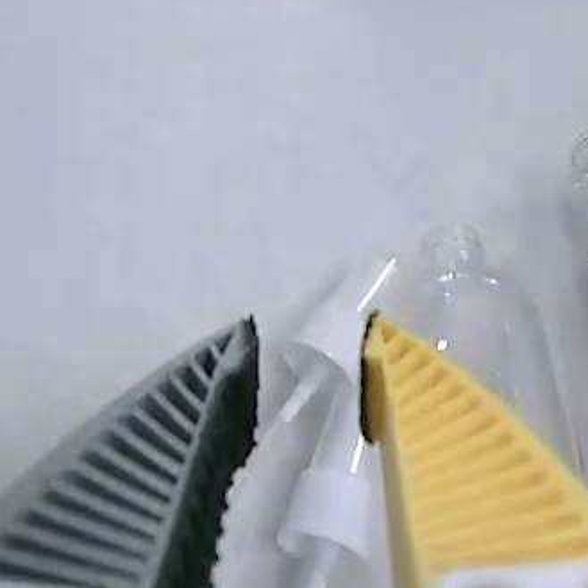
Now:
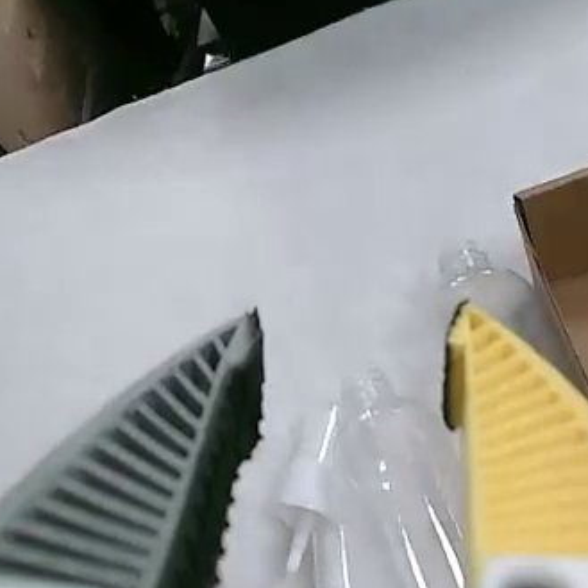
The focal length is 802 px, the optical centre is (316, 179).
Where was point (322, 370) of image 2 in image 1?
[389, 221]
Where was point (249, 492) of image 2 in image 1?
[263, 322]
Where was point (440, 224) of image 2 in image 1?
[579, 109]
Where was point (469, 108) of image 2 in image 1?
out of view
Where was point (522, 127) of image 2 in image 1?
out of view
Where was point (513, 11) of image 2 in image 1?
out of view
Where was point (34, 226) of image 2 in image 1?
out of view
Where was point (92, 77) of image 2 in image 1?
out of view
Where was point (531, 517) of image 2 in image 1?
on the gripper
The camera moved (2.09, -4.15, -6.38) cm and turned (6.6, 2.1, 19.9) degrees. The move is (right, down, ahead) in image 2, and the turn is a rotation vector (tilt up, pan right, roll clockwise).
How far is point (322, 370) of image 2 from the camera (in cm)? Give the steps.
Match in image 1: (389, 221)
Lens distortion: small
Corrected for the turn = (389, 221) rotated by (-6.6, -2.1, -19.9) degrees = (387, 290)
Disparity in y = 290 - 370 = -80 px
Pixels from centre = 290 - 179 = 111 px
Depth = (focal length * move down - pixels from centre * move ahead) / disparity = (802 * (-4.15) - 111 * (-6.38)) / (-80) = (-3328.3 - (-708.18)) / (-80) = -2620.12 / (-80) = 32.8 cm
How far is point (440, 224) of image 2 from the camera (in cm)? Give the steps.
Match in image 1: (579, 109)
Lens distortion: small
Corrected for the turn = (579, 109) rotated by (-6.6, -2.1, -19.9) degrees = (522, 121)
Disparity in y = 121 - 224 = -103 px
Pixels from centre = 121 - 179 = -58 px
Depth = (focal length * move down - pixels from centre * move ahead) / disparity = (802 * (-4.15) - (-58) * (-6.38)) / (-103) = (-3328.3 - 370.04) / (-103) = -3698.34 / (-103) = 35.9 cm
